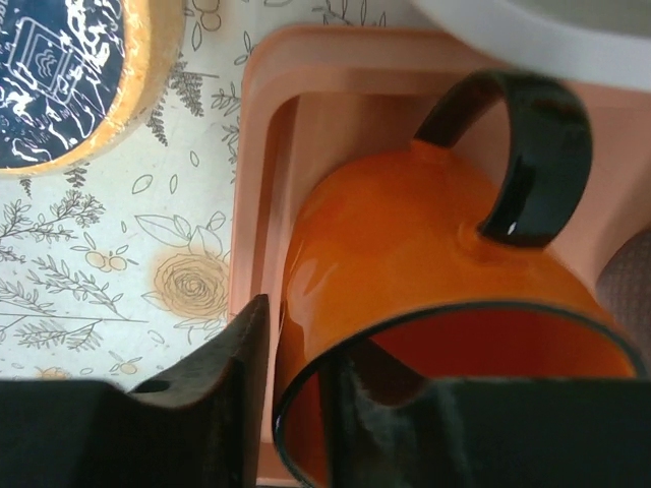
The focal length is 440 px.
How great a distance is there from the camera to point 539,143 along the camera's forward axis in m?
0.084

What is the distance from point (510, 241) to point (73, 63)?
0.394ft

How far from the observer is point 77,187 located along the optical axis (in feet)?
0.584

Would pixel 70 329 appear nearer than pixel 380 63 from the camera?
No

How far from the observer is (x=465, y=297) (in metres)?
0.085

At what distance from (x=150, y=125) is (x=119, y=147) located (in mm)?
17

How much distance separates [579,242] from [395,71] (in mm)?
113

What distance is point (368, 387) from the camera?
0.075 m

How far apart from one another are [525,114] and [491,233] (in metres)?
0.024

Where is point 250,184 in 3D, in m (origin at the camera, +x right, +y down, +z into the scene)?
(-0.024, -0.019, 0.140)

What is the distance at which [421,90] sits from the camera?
12.6cm

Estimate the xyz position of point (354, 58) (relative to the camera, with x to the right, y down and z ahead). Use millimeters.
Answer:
(8, -52, 124)

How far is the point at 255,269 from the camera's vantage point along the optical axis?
166 millimetres

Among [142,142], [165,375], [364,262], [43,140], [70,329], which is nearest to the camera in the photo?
[165,375]

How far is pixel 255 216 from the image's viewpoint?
14.7 centimetres

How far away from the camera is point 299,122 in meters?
0.151

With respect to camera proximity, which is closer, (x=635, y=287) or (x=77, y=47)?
(x=77, y=47)

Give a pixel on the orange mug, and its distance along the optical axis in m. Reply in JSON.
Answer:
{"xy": [408, 234], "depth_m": 0.107}
